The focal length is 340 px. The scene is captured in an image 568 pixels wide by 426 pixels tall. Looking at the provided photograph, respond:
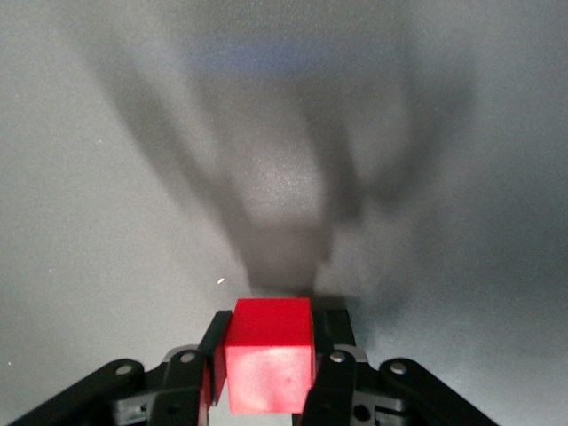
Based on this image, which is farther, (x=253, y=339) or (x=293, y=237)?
(x=293, y=237)

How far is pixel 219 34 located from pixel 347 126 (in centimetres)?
5.8

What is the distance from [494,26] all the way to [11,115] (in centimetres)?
18.3

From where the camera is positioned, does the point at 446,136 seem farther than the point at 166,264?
No

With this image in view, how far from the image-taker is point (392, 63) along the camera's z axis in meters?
0.125

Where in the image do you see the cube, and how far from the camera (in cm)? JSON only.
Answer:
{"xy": [269, 366], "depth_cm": 13.3}

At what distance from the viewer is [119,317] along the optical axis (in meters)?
0.199

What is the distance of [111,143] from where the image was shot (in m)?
0.142

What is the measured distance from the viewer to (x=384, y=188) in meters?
0.152

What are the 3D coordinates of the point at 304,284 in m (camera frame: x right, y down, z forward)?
(0.010, 0.037, 0.183)

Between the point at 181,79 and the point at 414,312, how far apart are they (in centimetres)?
16.7

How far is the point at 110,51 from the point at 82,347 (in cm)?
18.1

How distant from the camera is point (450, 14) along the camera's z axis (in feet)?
0.379

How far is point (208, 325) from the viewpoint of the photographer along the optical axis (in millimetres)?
201

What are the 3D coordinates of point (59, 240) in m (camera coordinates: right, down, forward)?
(-0.113, 0.013, 0.169)

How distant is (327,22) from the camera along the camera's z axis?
118mm

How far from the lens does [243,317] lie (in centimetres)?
14.8
